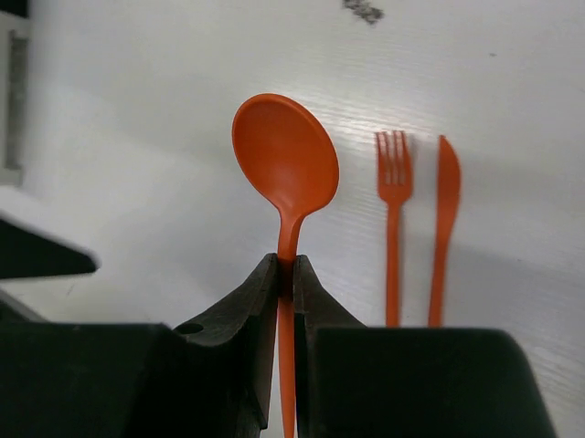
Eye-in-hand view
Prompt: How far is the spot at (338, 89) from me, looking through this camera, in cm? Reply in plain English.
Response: The depth of the spot at (338, 89) is 24.5 cm.

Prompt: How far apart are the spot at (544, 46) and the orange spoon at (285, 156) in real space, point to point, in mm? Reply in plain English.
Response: The distance of the spot at (544, 46) from the orange spoon at (285, 156) is about 167 mm.

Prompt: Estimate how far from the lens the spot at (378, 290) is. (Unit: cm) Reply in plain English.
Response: Along the camera's viewing axis, the spot at (378, 290) is 25.2 cm out.

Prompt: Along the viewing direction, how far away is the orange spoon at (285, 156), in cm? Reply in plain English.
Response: From the viewpoint of this photo, the orange spoon at (285, 156) is 12.8 cm away.

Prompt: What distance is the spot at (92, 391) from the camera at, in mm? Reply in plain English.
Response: Measured from the camera, the spot at (92, 391) is 30 mm away.

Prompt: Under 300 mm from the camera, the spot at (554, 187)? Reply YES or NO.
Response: YES

